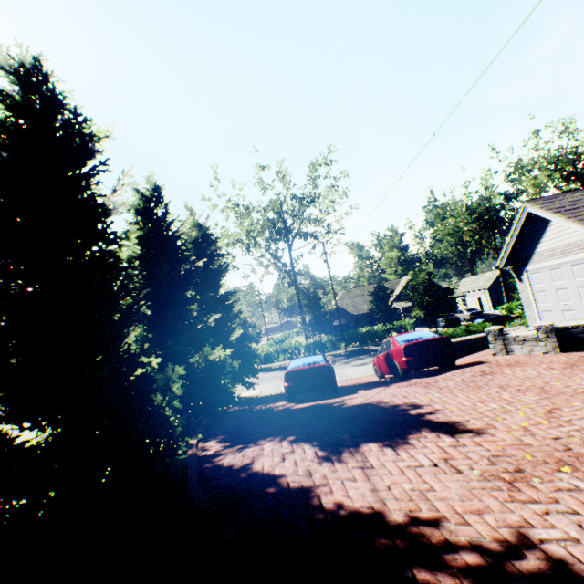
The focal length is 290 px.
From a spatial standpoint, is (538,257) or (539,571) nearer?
(539,571)

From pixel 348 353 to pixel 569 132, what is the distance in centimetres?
3580

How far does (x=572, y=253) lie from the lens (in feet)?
38.1

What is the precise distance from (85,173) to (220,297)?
11.7 metres

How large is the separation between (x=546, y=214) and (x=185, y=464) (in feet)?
50.4

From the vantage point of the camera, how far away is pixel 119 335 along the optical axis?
22.6ft

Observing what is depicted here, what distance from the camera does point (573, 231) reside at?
11398 millimetres

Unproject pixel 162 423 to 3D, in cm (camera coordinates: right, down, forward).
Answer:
(-281, 287, 635)

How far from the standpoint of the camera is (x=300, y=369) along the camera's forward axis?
34.3 feet

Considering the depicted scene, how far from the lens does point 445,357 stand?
950 cm

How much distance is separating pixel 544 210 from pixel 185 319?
15223 mm

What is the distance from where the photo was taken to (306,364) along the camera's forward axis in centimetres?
1093

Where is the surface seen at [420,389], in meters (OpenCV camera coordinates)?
(3.43, 2.60, 7.81)

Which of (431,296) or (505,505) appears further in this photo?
(431,296)

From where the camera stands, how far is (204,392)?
10.6m

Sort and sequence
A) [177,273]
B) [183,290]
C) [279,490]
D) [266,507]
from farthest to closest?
[177,273], [183,290], [279,490], [266,507]

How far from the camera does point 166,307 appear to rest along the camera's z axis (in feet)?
38.9

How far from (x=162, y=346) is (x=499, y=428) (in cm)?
1078

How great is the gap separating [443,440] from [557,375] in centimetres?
405

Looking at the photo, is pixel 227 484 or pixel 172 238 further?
pixel 172 238

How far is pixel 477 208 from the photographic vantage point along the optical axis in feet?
108

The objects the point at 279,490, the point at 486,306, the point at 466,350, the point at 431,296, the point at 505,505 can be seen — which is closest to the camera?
the point at 505,505

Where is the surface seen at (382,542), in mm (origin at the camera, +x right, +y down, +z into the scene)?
(936, 2583, 3012)
